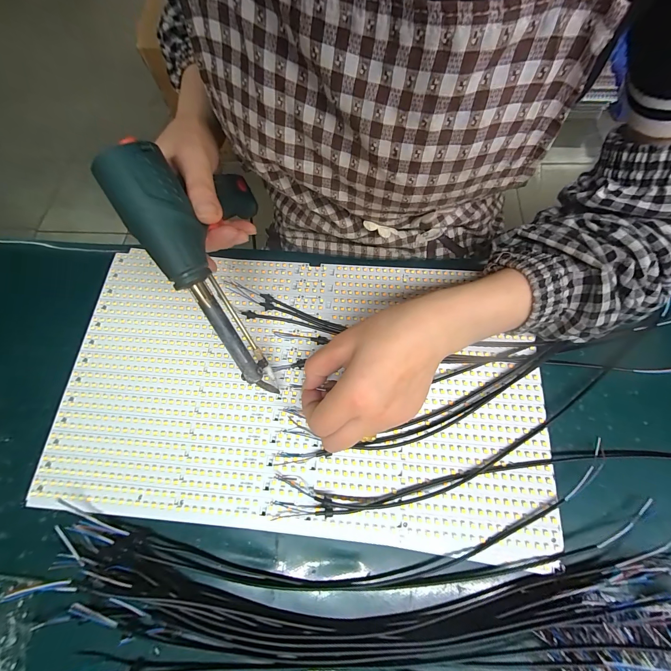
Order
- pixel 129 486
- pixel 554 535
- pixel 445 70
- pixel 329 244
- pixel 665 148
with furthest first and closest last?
pixel 329 244 → pixel 129 486 → pixel 554 535 → pixel 665 148 → pixel 445 70

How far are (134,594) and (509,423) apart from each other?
1.019ft

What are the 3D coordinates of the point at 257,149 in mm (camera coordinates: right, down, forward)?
(-56, -132, 211)

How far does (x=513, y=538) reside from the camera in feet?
0.73

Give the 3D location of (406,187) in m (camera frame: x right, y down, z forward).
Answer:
(0.048, -0.100, 0.201)

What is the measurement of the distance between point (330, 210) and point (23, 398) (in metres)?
0.33

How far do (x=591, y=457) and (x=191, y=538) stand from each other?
0.32 metres

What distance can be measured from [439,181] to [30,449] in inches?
15.53

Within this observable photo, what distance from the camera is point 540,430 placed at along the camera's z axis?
242 millimetres

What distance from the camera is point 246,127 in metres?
0.20

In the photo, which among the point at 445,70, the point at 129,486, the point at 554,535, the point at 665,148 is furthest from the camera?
the point at 129,486

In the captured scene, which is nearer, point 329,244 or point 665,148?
point 665,148

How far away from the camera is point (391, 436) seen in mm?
249

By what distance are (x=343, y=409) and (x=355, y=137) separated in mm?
176

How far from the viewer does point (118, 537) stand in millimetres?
231

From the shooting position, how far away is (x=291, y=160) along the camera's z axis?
21.0 centimetres

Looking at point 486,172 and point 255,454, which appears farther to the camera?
point 255,454

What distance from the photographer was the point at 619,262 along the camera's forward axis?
207 millimetres

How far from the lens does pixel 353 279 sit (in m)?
0.30

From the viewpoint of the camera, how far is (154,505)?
9.36 inches

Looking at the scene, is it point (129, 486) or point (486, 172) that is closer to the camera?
point (486, 172)

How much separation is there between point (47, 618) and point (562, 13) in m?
0.47

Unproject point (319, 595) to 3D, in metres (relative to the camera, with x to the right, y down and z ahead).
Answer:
(-0.012, 0.194, 0.221)
